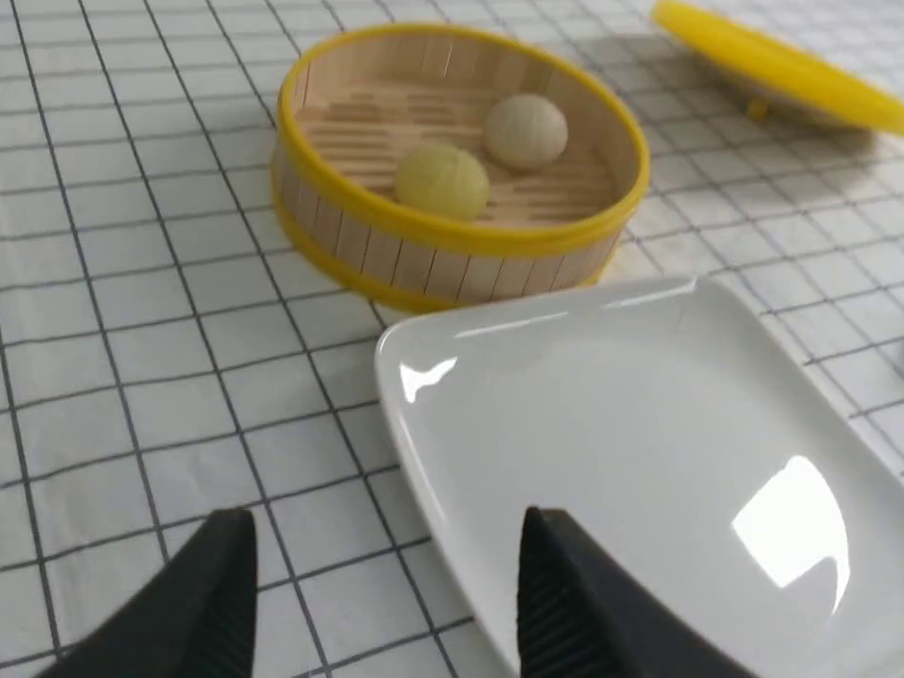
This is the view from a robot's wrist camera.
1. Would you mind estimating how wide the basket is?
223 millimetres
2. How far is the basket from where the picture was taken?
448 millimetres
